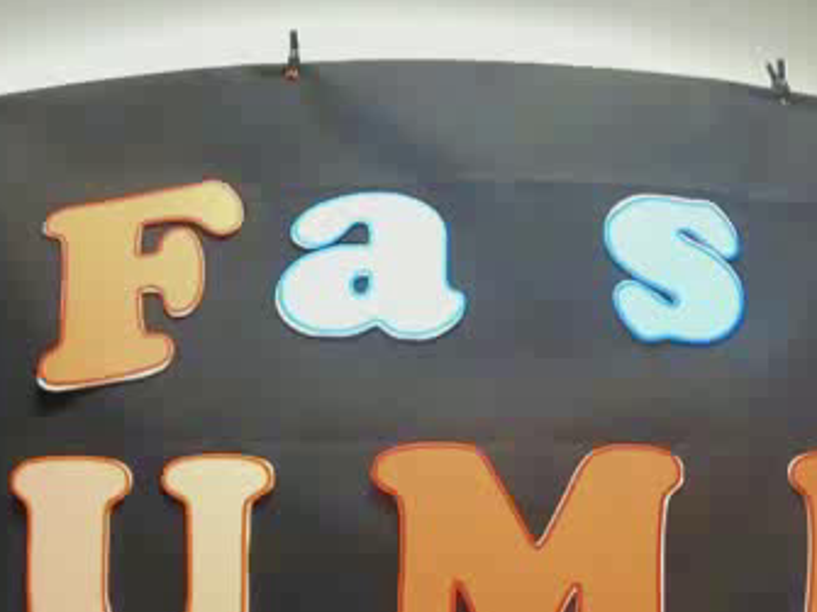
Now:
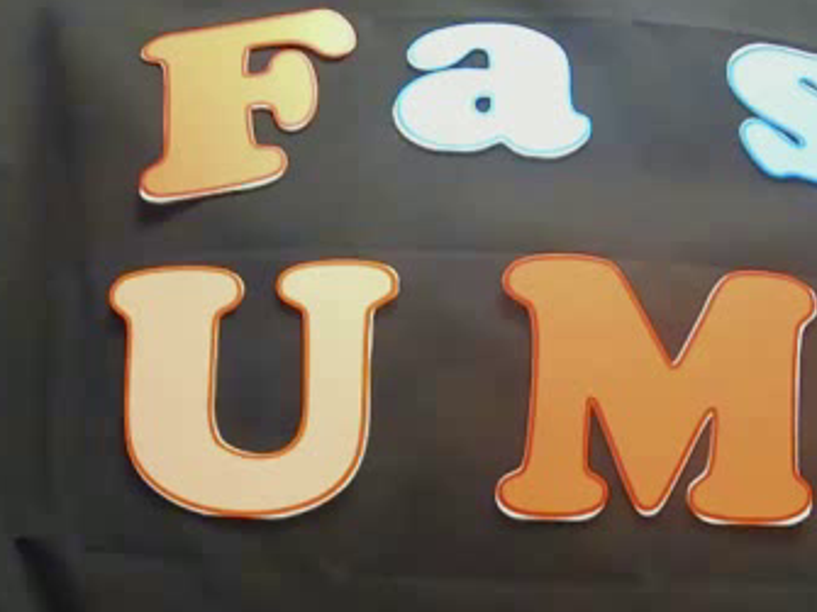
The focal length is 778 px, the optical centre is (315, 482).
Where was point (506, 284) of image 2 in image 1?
[375, 475]
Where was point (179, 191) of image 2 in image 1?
[73, 379]
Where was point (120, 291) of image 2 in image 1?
[20, 477]
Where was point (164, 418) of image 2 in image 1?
[63, 600]
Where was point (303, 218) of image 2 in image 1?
[188, 406]
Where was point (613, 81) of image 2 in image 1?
[489, 251]
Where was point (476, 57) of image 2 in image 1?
[357, 232]
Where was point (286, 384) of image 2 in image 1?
[172, 571]
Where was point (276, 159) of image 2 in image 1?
[164, 347]
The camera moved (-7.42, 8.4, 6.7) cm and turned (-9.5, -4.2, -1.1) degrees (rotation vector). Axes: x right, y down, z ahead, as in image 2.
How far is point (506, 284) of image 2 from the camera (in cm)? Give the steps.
Match in image 1: (375, 475)
Lens distortion: too large to triangulate
Depth ≈ 83.7 cm
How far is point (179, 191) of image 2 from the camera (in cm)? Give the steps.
Match in image 1: (73, 379)
Lens distortion: too large to triangulate
Depth ≈ 93.1 cm
